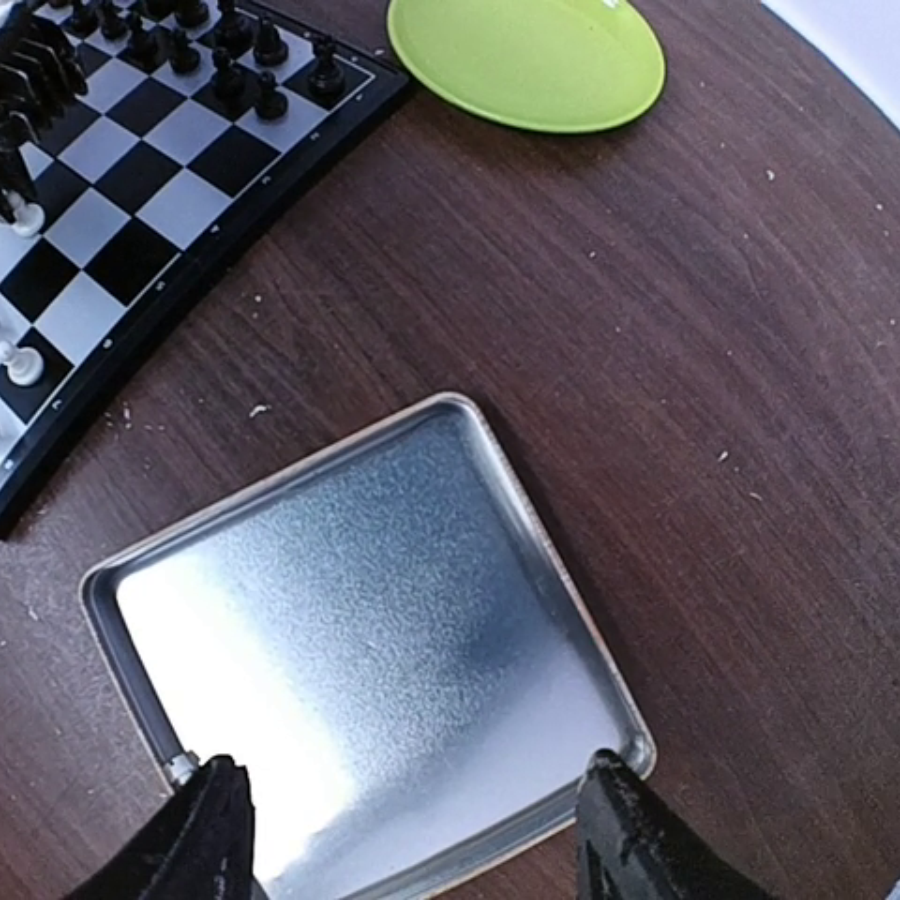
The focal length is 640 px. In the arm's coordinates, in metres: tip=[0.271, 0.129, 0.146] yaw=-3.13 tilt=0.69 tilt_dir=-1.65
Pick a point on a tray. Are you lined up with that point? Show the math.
Tray: at (366, 627)
Where the gripper would land if it went straight down: (387, 693)
Gap right in the picture ≈ -0.008 m
Gap up in the picture ≈ 0.025 m
Picture right, in the arm's axes = (cos(yaw), sin(yaw)) = (cos(-3.13), sin(-3.13)) = (-1.000, -0.012)
Picture up, in the arm's axes = (-sin(yaw), cos(yaw)) = (0.012, -1.000)
Move = gap right × picture right + gap up × picture up = -0.008 × (-1.000, -0.012) + 0.025 × (0.012, -1.000) = (0.008, -0.025) m
New position = tip + move = (0.271, 0.129) + (0.008, -0.025) = (0.279, 0.104) m
Distance to move = √(0.008² + (-0.025)²) = 0.026 m
Lined up (within 0.02 m)? 0.026 ≥ 0.02, so no
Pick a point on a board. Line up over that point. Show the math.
Board: at (162, 177)
Where the gripper would land if it went straight down: (387, 693)
Gap right in the picture ≈ -0.100 m
Gap up in the picture ≈ 0.211 m
Picture right, in the arm's axes = (cos(yaw), sin(yaw)) = (cos(-3.13), sin(-3.13)) = (-1.000, -0.012)
Picture up, in the arm's axes = (-sin(yaw), cos(yaw)) = (0.012, -1.000)
Move = gap right × picture right + gap up × picture up = -0.100 × (-1.000, -0.012) + 0.211 × (0.012, -1.000) = (0.103, -0.210) m
New position = tip + move = (0.271, 0.129) + (0.103, -0.210) = (0.374, -0.081) m
Distance to move = √(0.103² + (-0.210)²) = 0.234 m
Lined up to begin with (within 0.02 m)? 0.234 ≥ 0.02, so no
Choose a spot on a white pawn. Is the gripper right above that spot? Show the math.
White pawn: at (25, 364)
Where the gripper would land if it went straight down: (387, 693)
Gap right in the picture ≈ -0.146 m
Gap up in the picture ≈ 0.121 m
Picture right, in the arm's axes = (cos(yaw), sin(yaw)) = (cos(-3.13), sin(-3.13)) = (-1.000, -0.012)
Picture up, in the arm's axes = (-sin(yaw), cos(yaw)) = (0.012, -1.000)
Move = gap right × picture right + gap up × picture up = -0.146 × (-1.000, -0.012) + 0.121 × (0.012, -1.000) = (0.147, -0.119) m
New position = tip + move = (0.271, 0.129) + (0.147, -0.119) = (0.418, 0.010) m
Distance to move = √(0.147² + (-0.119)²) = 0.189 m
Lined up (within 0.02 m)? 0.189 ≥ 0.02, so no
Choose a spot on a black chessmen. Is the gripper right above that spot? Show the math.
Black chessmen: at (270, 104)
Where the gripper would land if it went straight down: (387, 693)
Gap right in the picture ≈ -0.052 m
Gap up in the picture ≈ 0.247 m
Picture right, in the arm's axes = (cos(yaw), sin(yaw)) = (cos(-3.13), sin(-3.13)) = (-1.000, -0.012)
Picture up, in the arm's axes = (-sin(yaw), cos(yaw)) = (0.012, -1.000)
Move = gap right × picture right + gap up × picture up = -0.052 × (-1.000, -0.012) + 0.247 × (0.012, -1.000) = (0.055, -0.246) m
New position = tip + move = (0.271, 0.129) + (0.055, -0.246) = (0.326, -0.117) m
Distance to move = √(0.055² + (-0.246)²) = 0.252 m
Lined up (within 0.02 m)? 0.252 ≥ 0.02, so no
